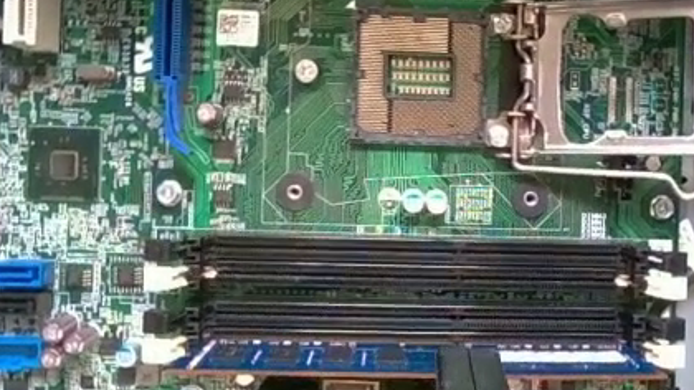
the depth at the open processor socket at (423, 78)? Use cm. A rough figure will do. 21 centimetres.
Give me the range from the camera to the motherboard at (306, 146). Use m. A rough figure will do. 0.21 metres.
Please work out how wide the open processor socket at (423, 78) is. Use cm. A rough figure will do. 4 centimetres.
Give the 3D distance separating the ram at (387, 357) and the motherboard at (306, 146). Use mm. 70 millimetres.
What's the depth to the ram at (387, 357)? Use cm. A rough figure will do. 19 centimetres.
